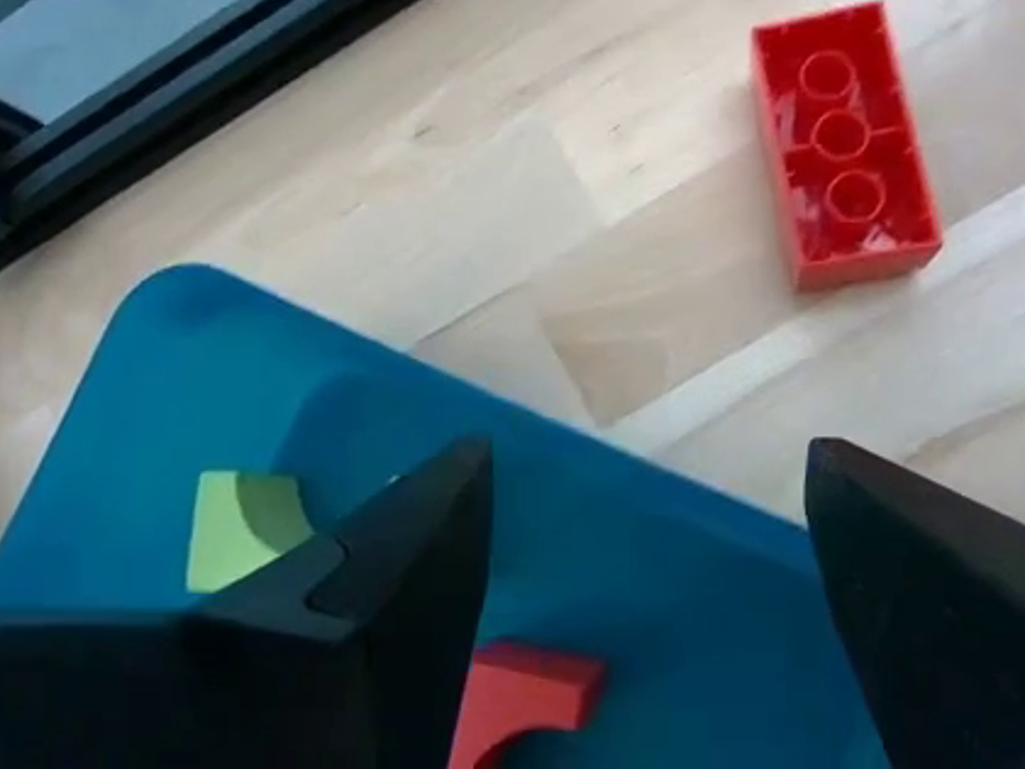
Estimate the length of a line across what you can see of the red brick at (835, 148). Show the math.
Physical size: about 3.4 cm
Edge pixels: (768, 164), (913, 132)
Size in pixels = sqrt((913 - 768)^2 + (164 - 132)^2) = 148 px
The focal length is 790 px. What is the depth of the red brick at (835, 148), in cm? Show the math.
Depth = focal length * physical size / size in pixels = 790 * 3.4 / 148 = 18.1 cm
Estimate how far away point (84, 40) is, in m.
1.43
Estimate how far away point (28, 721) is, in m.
0.04
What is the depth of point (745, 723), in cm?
18.4
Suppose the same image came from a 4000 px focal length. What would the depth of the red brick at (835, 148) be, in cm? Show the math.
Depth = focal length * physical size / size in pixels = 4000 * 3.4 / 148 = 91.9 cm
